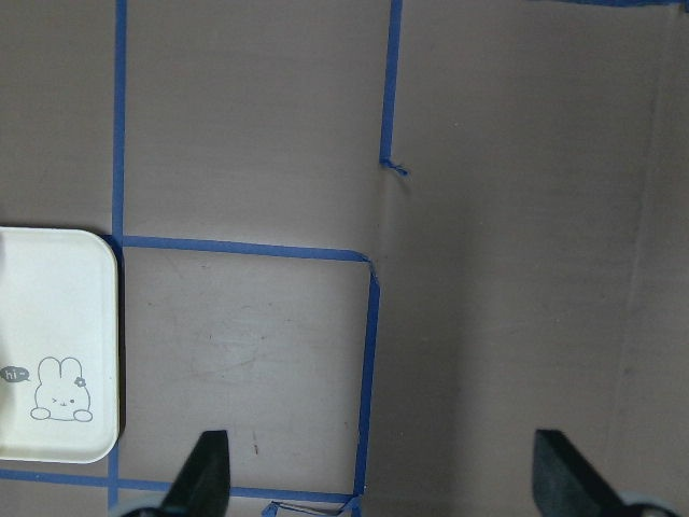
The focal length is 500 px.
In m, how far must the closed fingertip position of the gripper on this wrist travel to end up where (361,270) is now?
0.31

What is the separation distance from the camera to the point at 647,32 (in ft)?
1.44

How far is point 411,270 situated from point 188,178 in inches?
8.72

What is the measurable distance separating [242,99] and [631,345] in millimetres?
427

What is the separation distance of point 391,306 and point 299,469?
184 mm

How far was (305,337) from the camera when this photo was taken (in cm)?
47.3

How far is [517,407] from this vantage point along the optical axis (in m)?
0.48

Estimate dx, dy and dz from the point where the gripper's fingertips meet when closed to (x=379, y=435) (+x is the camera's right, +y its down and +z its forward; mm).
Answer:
(19, 112, 323)

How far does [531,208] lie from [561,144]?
6.2 cm

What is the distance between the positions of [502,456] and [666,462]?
0.533 ft

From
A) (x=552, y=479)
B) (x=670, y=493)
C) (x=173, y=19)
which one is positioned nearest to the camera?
(x=552, y=479)

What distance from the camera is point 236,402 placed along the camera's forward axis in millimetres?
481

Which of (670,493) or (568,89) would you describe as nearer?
(568,89)

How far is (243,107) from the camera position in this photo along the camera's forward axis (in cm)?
44.8

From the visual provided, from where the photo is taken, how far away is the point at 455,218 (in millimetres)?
458

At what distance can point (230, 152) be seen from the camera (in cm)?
45.3

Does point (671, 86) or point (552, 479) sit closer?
point (552, 479)

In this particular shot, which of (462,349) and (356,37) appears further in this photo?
(462,349)

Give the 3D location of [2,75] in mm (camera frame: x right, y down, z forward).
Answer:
(-309, -166, 445)

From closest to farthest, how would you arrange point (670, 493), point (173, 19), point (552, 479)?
point (552, 479), point (173, 19), point (670, 493)

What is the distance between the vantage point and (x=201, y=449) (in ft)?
0.43

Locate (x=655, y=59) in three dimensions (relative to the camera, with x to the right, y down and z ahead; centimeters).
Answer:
(27.4, -17.9, 44.2)

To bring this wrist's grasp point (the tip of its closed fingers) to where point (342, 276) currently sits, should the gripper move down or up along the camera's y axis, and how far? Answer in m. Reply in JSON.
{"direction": "up", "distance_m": 0.043}

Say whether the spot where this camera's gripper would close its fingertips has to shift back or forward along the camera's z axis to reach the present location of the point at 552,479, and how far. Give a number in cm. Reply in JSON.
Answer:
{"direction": "back", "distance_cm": 2.8}

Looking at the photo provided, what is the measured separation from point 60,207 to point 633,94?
1.737 feet

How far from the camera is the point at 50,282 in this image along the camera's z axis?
465 mm

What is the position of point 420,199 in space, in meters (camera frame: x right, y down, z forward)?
(0.067, -0.056, 0.457)
